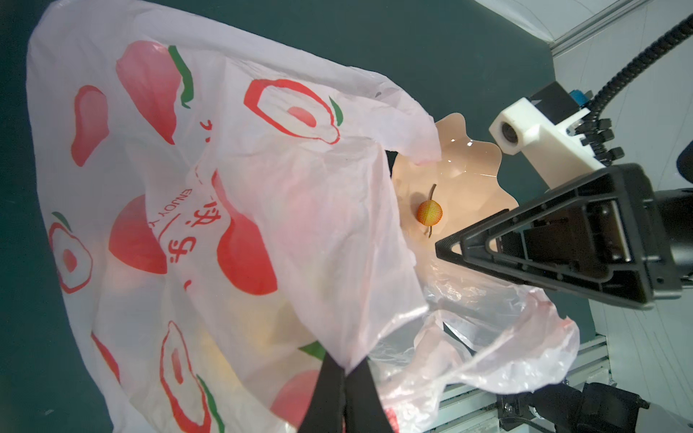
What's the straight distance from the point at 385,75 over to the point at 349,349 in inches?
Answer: 16.1
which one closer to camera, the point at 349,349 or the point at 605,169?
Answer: point at 349,349
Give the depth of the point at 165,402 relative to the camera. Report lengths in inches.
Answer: 5.6
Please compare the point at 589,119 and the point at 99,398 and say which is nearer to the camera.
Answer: point at 589,119
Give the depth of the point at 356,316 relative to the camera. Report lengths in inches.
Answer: 3.1
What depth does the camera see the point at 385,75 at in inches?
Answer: 15.4
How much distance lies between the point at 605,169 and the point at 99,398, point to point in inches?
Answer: 16.3
